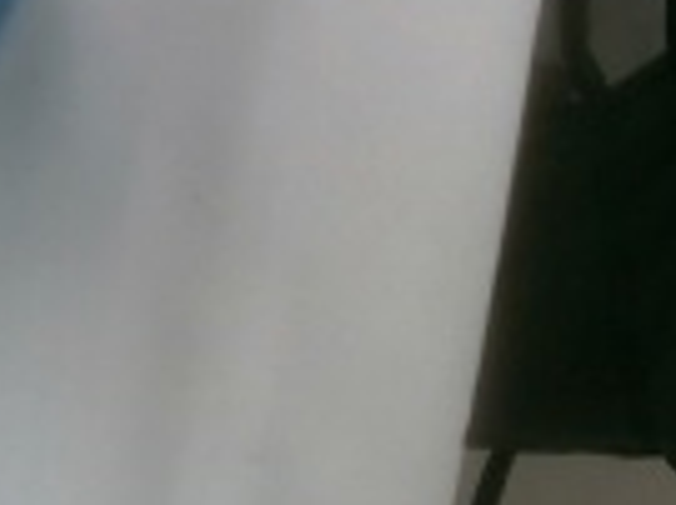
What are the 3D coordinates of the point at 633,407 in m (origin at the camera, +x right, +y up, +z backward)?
(0.118, -0.062, -0.478)

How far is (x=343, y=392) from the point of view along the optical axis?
338 mm

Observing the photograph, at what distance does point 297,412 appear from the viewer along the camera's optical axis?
33.9 cm

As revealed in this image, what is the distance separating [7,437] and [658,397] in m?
0.266

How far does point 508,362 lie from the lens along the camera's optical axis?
47.5cm

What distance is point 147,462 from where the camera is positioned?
13.37 inches

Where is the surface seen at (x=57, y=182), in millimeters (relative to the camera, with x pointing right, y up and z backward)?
(-83, 21, -315)

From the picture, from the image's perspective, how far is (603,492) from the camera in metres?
1.077

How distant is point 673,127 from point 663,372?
100 millimetres

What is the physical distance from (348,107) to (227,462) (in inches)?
4.54

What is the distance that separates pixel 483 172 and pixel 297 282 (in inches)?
2.48

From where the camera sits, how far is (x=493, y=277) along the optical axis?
333 mm

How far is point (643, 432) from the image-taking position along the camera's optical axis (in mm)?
488

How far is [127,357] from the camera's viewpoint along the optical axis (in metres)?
0.331

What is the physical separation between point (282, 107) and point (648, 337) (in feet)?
0.701

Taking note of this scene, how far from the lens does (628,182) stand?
464 mm

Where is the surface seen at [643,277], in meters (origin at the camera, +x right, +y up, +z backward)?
(0.119, -0.008, -0.457)

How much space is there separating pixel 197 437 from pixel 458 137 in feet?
0.394
